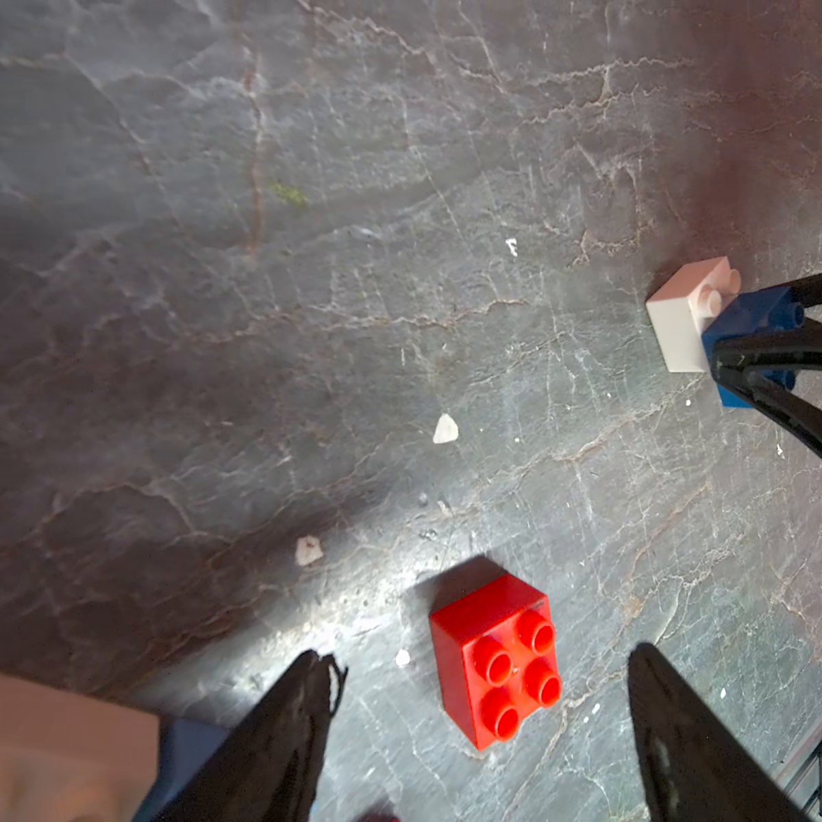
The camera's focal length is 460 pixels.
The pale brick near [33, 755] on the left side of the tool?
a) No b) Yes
b
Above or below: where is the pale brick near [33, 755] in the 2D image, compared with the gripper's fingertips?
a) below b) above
a
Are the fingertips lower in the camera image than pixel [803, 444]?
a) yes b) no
a
